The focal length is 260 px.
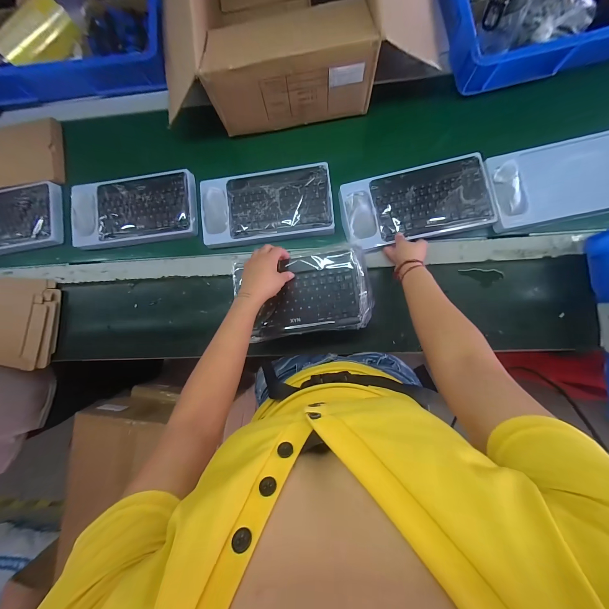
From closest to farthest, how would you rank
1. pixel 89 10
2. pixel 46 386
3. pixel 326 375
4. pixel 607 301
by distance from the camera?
1. pixel 326 375
2. pixel 607 301
3. pixel 89 10
4. pixel 46 386

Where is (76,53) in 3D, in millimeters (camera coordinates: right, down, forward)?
(-641, -705, 737)

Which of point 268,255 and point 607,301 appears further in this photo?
point 607,301

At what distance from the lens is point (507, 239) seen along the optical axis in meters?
0.60

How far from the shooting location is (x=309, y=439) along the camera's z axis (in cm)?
20.4

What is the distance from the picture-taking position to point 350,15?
1.787 feet

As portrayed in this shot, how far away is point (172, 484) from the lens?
271 millimetres

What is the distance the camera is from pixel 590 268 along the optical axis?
0.56 metres

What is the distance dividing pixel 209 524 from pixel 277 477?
4.7 cm

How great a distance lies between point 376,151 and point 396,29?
0.31m

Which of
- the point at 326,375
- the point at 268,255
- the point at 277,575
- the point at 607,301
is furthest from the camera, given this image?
the point at 607,301

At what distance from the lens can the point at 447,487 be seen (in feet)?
0.51

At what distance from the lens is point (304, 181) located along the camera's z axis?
634mm

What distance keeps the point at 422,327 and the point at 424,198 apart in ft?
1.16

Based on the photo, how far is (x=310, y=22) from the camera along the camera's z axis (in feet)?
1.85

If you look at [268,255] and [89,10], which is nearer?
[268,255]

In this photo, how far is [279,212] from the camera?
0.63 m

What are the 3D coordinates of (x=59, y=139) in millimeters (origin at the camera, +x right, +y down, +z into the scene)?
(-709, -478, 760)

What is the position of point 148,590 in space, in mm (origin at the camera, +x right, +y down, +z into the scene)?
(-85, 156, 143)

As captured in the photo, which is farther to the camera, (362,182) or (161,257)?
(161,257)

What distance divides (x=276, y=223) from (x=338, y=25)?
0.41 m

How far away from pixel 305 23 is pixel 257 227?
0.44 meters

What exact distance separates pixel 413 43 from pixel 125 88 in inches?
28.34
